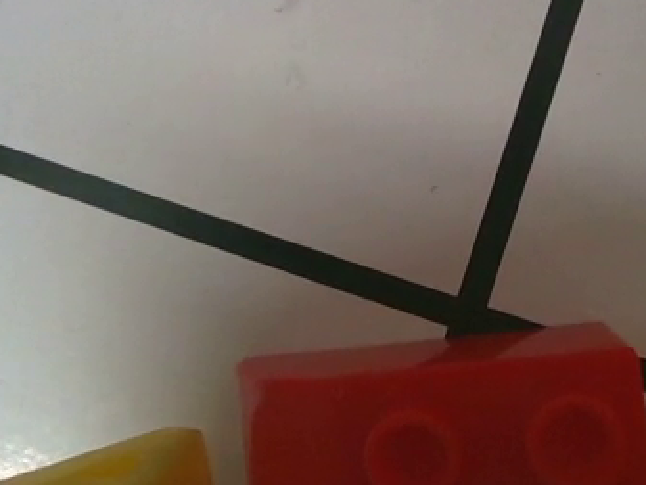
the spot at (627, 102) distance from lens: 9.2 centimetres
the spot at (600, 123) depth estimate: 9.3 centimetres
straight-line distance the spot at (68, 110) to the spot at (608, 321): 7.8 centimetres
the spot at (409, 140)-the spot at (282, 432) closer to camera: The spot at (282, 432)
